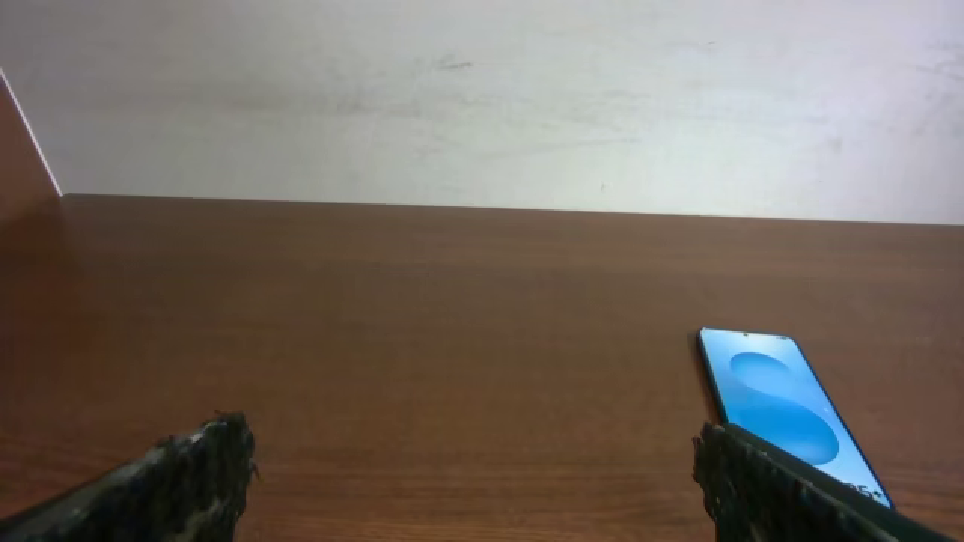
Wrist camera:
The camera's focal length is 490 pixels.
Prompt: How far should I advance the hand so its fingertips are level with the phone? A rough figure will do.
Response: 8 inches

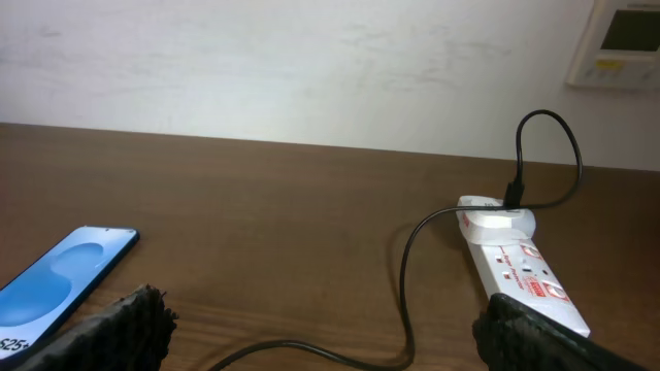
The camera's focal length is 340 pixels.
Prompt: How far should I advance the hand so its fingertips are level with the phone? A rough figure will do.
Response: 6 inches

